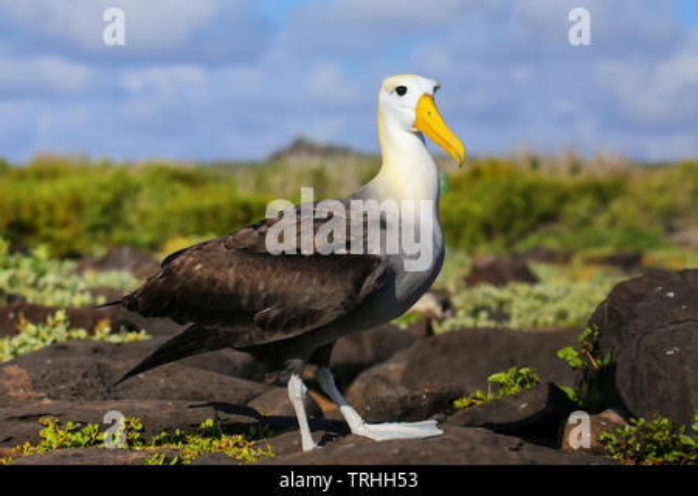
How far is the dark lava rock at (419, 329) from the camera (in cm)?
1150.0
